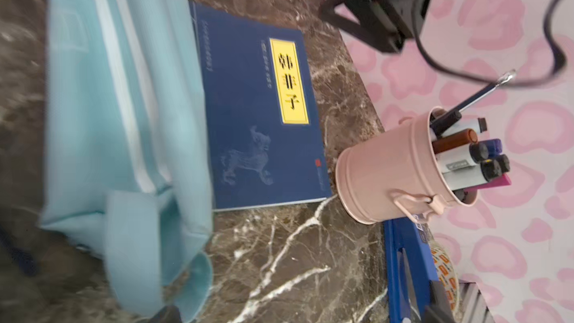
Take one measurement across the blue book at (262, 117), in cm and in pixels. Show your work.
Real size ≈ 18.8 cm
Edges: (251, 19), (273, 205)
Apparent size = √((273 − 251)² + (205 − 19)²) = 187 px
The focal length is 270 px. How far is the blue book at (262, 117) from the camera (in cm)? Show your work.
Depth = focal length × real size ÷ apparent size = 270 × 18.8 ÷ 187 = 27.1 cm
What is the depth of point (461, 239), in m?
0.460
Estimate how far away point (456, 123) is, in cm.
24.3
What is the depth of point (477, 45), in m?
0.368
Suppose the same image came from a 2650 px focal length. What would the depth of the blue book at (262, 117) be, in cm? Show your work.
Depth = focal length × real size ÷ apparent size = 2650 × 18.8 ÷ 187 = 266.4 cm
